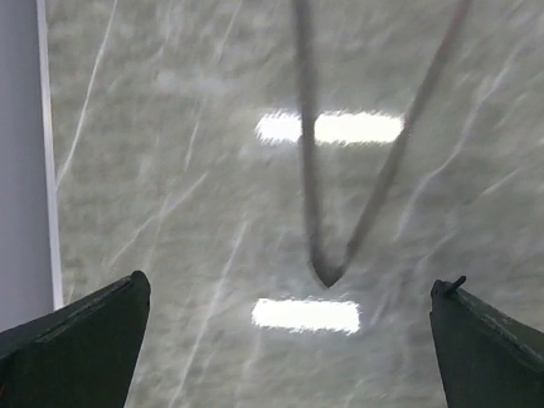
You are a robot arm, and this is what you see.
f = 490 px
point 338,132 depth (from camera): 12in
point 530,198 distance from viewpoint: 11in
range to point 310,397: 12in
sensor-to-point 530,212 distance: 11in
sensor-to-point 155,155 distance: 13in
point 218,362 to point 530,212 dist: 9in
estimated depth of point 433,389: 12in
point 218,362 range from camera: 13in
